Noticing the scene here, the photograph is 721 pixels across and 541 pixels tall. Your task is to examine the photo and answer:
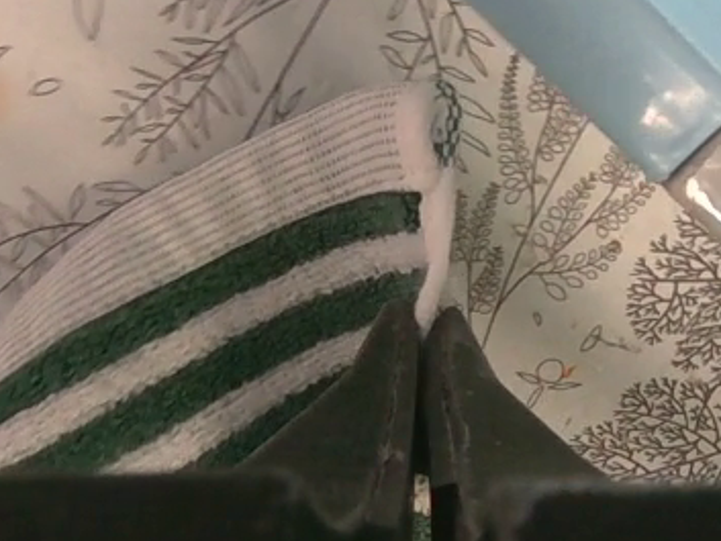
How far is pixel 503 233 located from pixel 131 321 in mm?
76

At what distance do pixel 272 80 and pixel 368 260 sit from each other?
38 millimetres

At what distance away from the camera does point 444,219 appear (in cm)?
16.4

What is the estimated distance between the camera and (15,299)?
0.188 m

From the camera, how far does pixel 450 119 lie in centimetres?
16.5

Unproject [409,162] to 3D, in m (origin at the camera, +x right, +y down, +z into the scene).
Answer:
(0.009, -0.020, 0.162)

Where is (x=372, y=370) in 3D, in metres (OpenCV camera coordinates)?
(0.002, 0.012, 0.111)

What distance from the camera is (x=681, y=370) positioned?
0.179m

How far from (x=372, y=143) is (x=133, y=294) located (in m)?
0.057

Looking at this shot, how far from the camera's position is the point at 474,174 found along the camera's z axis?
0.553 feet

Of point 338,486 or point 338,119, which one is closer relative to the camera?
point 338,486

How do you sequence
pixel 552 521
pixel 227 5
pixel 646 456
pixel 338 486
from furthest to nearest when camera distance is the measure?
pixel 646 456 → pixel 227 5 → pixel 338 486 → pixel 552 521

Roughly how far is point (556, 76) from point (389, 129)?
85 millimetres

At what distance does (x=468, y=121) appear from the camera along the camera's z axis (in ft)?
0.541

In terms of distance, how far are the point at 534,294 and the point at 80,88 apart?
0.316 feet

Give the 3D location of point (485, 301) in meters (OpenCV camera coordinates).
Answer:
(0.025, 0.006, 0.178)

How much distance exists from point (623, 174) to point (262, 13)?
2.93 inches

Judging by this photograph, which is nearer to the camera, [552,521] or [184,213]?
[552,521]

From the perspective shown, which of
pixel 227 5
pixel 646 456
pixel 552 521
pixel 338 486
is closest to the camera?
pixel 552 521

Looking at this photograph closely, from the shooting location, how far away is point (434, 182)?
0.163 m

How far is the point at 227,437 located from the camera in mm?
186

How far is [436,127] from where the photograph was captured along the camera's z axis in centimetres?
16.5

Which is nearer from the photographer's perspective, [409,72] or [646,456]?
[409,72]
